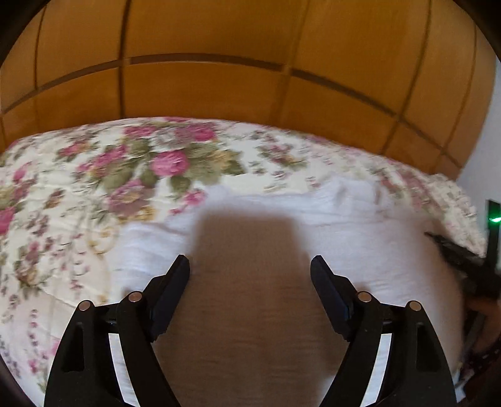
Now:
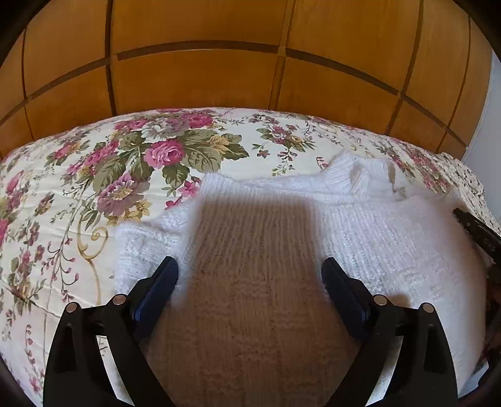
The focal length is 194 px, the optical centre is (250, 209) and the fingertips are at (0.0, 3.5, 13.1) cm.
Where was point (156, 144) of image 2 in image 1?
[163, 154]
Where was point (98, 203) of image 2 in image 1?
[108, 204]
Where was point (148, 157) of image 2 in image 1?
[155, 165]
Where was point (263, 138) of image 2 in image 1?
[261, 156]
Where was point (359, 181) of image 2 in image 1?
[343, 202]
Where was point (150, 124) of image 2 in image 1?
[158, 133]
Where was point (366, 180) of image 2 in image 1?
[350, 202]
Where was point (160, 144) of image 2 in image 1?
[166, 154]
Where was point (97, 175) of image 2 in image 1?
[107, 177]
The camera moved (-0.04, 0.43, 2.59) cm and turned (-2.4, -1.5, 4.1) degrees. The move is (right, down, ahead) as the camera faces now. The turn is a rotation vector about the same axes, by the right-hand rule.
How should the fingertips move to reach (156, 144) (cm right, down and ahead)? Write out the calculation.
Match in image 1: (163, 154)
Lens distortion: too large to triangulate
Depth ≈ 21.6 cm
Right of the camera ≈ -12.0 cm
Down from the camera ≈ -8.2 cm
From the fingertips = (right, down, depth) - fingertips = (-12.0, -8.2, 21.6) - (0.0, 3.5, 13.1) = (-12.0, -11.7, 8.5) cm
Would the fingertips close on that exact spot? no
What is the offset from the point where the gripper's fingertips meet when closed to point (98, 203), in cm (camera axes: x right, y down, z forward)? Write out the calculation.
Match in image 1: (108, 204)
Lens distortion: too large to triangulate
Depth ≈ 15.0 cm
Right of the camera ≈ -15.3 cm
Down from the camera ≈ -0.6 cm
From the fingertips = (right, down, depth) - fingertips = (-15.3, -0.6, 15.0) - (0.0, 3.5, 13.1) = (-15.3, -4.1, 1.9) cm
Would the fingertips close on that exact spot? no
